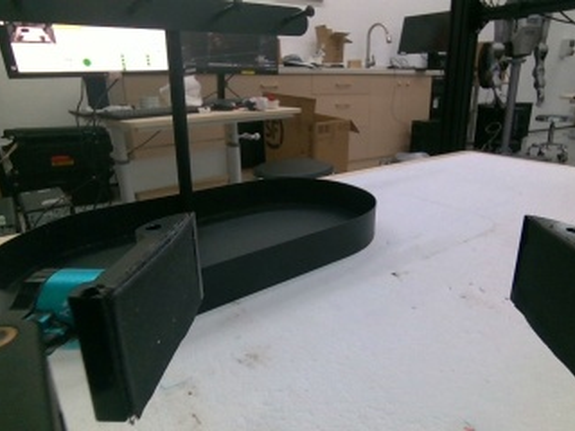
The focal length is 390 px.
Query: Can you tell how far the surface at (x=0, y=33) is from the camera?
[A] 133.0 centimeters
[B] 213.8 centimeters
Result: A
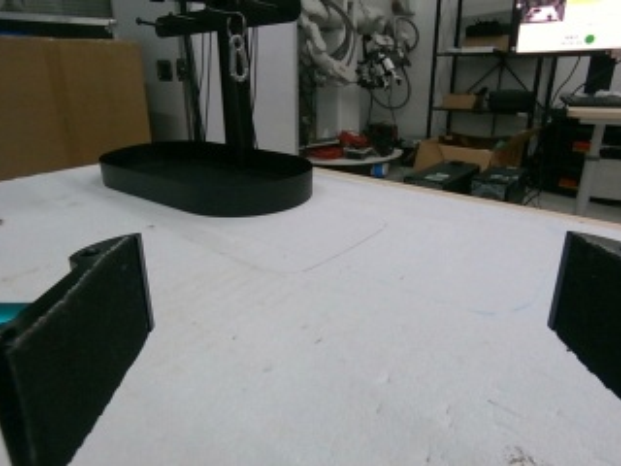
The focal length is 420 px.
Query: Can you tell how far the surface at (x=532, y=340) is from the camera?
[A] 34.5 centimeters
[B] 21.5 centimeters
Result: B
